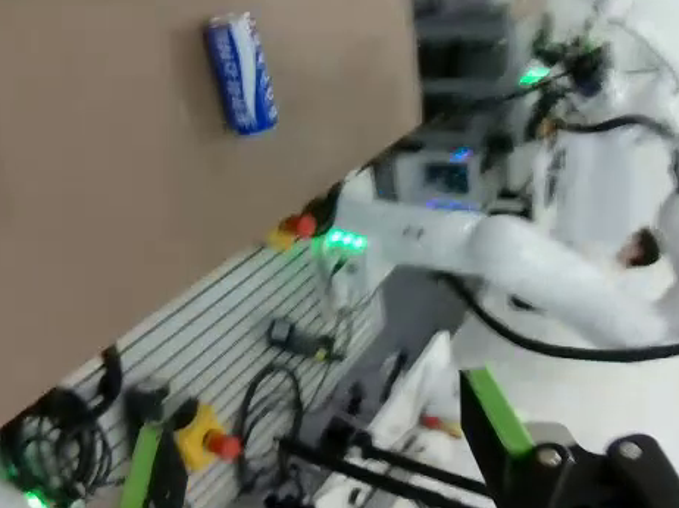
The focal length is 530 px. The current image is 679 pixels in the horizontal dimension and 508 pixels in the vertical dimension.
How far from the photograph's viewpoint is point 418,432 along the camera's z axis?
128.6 centimetres

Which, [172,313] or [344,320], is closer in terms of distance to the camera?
[172,313]

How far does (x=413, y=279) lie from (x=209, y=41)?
295.0 centimetres

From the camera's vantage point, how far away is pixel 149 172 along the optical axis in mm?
498

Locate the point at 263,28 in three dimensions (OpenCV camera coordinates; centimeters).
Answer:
(-8.8, -27.0, 59.2)

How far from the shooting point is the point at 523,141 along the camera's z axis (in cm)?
258.1

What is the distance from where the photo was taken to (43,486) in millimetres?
508

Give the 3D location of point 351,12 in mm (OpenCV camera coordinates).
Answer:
(22, -361, 738)

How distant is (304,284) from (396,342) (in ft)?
7.836

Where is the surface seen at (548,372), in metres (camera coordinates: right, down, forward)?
(1.410, 0.792, 3.324)

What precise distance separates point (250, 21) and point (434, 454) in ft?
3.562

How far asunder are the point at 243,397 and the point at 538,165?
2.206 m

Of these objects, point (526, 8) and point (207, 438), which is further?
point (526, 8)

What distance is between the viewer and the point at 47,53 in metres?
0.376

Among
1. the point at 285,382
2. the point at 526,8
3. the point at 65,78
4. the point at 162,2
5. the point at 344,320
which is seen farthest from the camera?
the point at 526,8

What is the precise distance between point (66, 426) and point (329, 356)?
59.9 centimetres

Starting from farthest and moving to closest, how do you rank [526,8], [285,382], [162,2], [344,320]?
[526,8] > [344,320] > [285,382] > [162,2]

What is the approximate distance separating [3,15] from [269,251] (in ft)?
1.940

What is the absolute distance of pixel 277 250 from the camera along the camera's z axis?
0.857 metres

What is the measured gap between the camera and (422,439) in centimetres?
127.4

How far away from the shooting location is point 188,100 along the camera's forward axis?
0.520 metres

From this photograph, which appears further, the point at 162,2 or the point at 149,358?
the point at 149,358

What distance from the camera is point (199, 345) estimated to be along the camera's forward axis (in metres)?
0.772
